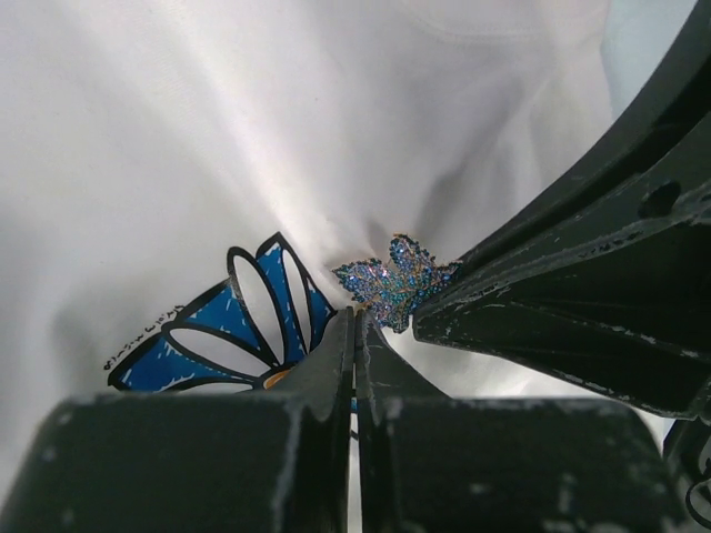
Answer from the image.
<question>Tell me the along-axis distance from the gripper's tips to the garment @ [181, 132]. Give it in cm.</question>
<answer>It's 2.0 centimeters.</answer>
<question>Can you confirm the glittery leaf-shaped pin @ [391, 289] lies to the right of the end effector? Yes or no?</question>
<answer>Yes.</answer>
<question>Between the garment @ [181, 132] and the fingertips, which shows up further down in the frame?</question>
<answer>In the frame, the fingertips appear further down.</answer>
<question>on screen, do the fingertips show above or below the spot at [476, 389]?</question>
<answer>The fingertips appear above the spot at [476, 389] in the photo.</answer>
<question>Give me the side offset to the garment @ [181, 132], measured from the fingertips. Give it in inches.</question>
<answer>Estimate: 1.8 inches left.</answer>
